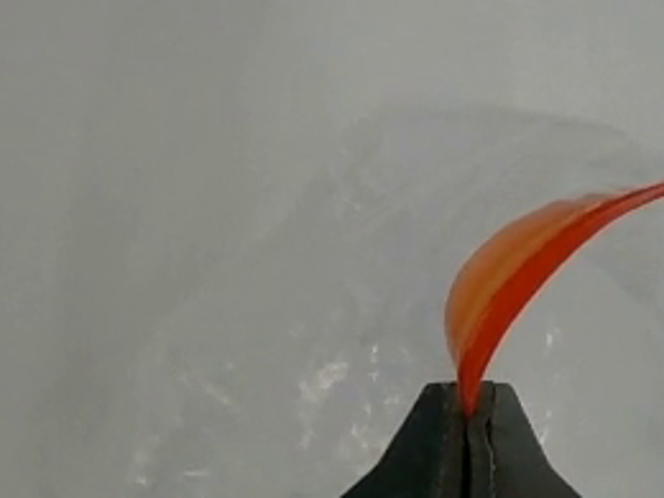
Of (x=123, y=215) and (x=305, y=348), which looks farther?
(x=123, y=215)

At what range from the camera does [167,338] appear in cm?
44.5

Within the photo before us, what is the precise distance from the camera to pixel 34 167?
47.7 cm

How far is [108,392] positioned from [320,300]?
0.320 feet

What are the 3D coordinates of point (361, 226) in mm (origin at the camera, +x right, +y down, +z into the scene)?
(14, -10, 459)

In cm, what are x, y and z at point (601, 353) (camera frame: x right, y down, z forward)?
(11.6, 4.5, 41.9)

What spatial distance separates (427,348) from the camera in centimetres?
42.8

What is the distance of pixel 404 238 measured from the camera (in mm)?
455

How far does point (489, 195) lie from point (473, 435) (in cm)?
35.3

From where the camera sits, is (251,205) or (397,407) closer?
(397,407)

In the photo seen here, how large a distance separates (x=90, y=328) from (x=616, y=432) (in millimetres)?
231

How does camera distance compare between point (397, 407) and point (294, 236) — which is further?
point (294, 236)

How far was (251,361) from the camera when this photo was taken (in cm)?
43.7

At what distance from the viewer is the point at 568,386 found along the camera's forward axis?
16.31 inches

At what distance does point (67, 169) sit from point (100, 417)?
118 millimetres

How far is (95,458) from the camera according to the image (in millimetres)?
428

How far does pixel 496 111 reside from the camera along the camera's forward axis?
0.48 meters

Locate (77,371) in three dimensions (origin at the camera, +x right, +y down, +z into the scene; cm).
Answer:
(-10.7, 5.3, 44.2)

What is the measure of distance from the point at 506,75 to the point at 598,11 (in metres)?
0.06

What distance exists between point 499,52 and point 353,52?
0.07 metres

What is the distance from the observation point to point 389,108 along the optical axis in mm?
483
